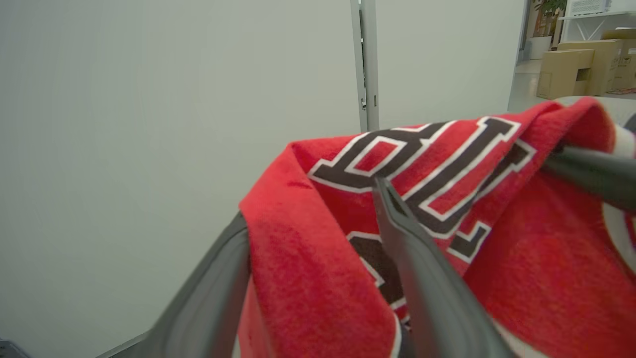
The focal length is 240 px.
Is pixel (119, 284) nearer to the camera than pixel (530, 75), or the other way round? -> Between pixel (119, 284) and pixel (530, 75), the nearer to the camera turns out to be pixel (119, 284).
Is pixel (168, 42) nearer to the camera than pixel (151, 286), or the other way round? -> Between pixel (168, 42) and pixel (151, 286), the nearer to the camera turns out to be pixel (168, 42).
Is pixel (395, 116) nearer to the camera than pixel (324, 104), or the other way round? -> Between pixel (395, 116) and pixel (324, 104), the nearer to the camera turns out to be pixel (324, 104).
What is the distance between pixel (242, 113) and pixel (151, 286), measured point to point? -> Pixel (242, 113) and pixel (151, 286) sit about 18.3 inches from each other.
